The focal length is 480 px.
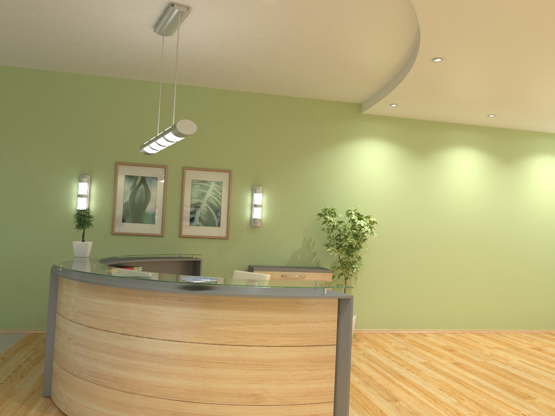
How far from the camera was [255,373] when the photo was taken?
3186 millimetres

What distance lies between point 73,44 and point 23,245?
8.88 ft

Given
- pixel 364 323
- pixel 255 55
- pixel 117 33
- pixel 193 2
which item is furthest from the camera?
pixel 364 323

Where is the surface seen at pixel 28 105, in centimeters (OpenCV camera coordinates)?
(-331, -136, 640)

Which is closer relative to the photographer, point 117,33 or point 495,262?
point 117,33

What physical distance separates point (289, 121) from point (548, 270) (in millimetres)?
5000

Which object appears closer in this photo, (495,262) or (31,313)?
(31,313)

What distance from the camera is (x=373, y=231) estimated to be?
22.4 feet

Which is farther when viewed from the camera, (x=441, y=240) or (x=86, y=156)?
(x=441, y=240)

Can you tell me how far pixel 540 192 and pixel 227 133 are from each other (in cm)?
529

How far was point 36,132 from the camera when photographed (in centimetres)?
641

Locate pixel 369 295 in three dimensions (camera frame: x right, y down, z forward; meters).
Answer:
(1.41, 1.34, 7.33)

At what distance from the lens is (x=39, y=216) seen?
638 centimetres

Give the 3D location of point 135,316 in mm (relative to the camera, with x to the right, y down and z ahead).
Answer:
(-984, 752, 3326)

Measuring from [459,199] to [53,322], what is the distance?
20.2ft

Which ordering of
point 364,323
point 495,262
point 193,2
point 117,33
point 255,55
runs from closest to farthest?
point 193,2
point 117,33
point 255,55
point 364,323
point 495,262

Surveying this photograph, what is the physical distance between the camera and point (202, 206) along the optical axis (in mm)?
6840

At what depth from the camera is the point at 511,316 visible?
784 centimetres

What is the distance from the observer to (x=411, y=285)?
24.6 ft

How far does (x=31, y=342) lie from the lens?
585 cm

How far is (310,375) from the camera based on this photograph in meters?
3.26

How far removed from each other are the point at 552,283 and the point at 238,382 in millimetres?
6863

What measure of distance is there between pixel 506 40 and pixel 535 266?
15.9ft
